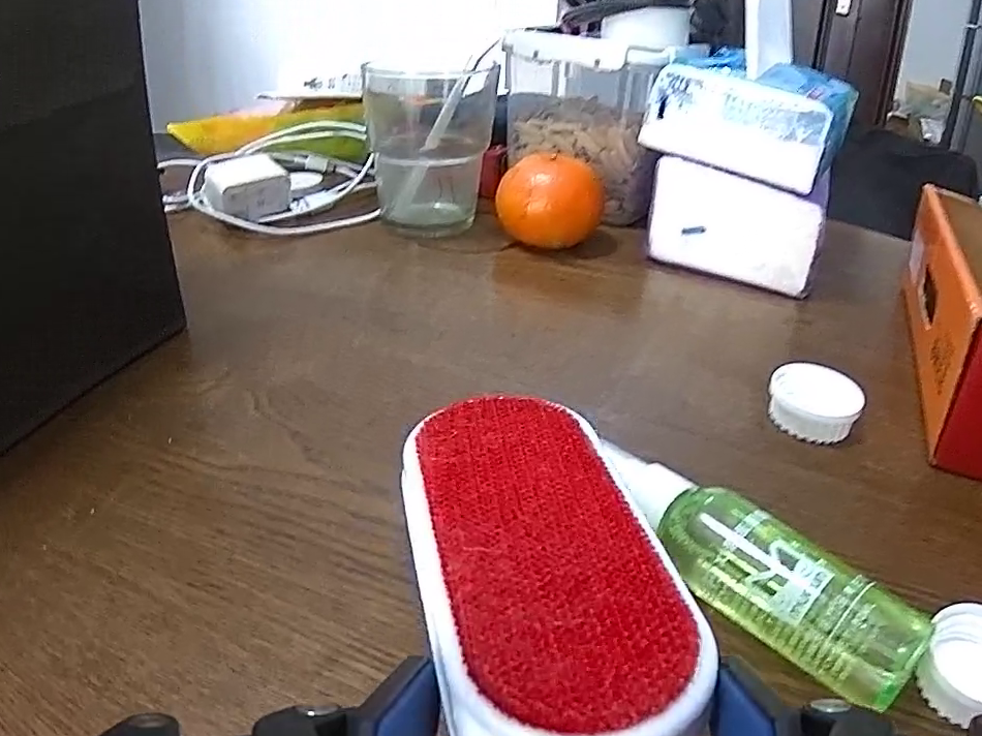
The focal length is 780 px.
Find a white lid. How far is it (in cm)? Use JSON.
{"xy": [819, 403], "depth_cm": 31.3}
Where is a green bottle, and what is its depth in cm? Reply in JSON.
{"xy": [853, 636], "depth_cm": 19.8}
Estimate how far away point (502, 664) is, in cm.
12.5
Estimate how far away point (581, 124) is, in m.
0.461
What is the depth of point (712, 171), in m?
0.404
